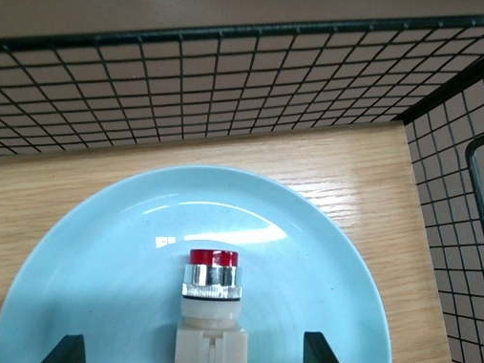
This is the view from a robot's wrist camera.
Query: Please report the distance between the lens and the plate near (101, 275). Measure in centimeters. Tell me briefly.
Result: Its depth is about 18.7 cm.
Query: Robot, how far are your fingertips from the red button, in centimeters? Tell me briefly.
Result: About 0.9 cm straight-line.
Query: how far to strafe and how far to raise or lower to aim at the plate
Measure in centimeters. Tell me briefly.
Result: Approximately 4.9 cm left and 2.3 cm up.
